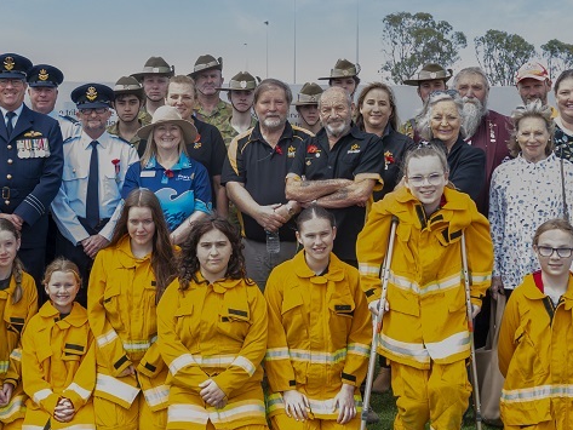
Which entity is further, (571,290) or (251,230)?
(251,230)

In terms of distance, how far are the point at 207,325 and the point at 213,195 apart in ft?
4.88

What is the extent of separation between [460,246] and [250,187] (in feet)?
5.48

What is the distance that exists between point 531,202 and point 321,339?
1.55 metres

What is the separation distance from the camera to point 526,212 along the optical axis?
211 inches

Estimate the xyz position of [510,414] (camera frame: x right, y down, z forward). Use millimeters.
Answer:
(1222, 1093, 4871)

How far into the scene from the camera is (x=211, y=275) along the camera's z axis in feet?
17.0

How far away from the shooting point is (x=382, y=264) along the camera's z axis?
502cm

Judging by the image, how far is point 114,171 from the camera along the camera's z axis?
6.06m

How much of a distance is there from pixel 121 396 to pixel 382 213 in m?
1.95

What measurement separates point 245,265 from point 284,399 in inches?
37.4

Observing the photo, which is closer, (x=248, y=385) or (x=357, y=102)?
(x=248, y=385)

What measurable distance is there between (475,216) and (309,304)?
113 centimetres

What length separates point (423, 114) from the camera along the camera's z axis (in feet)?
20.7

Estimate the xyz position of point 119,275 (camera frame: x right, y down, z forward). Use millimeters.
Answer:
(-1103, 395, 5420)

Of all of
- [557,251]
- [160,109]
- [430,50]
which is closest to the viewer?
[557,251]

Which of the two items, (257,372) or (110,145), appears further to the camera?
(110,145)

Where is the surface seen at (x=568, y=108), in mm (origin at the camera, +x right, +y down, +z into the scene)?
(1889, -732, 5798)

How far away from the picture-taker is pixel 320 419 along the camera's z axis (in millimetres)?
5153

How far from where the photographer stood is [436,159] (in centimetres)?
481

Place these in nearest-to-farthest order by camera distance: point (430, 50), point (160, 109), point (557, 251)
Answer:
point (557, 251)
point (160, 109)
point (430, 50)

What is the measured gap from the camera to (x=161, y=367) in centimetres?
528

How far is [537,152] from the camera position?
211 inches
